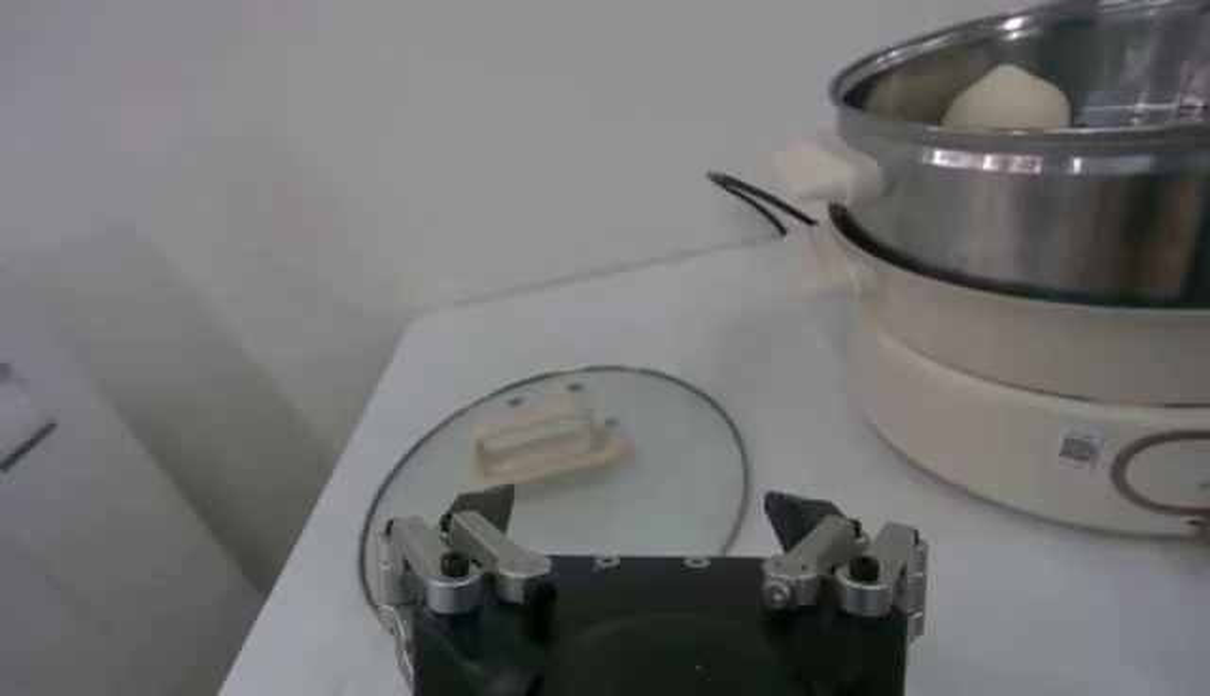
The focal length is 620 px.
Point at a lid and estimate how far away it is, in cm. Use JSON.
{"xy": [615, 445], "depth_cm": 43.4}
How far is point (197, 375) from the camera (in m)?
0.789
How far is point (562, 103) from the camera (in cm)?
62.9
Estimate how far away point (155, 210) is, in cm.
67.3
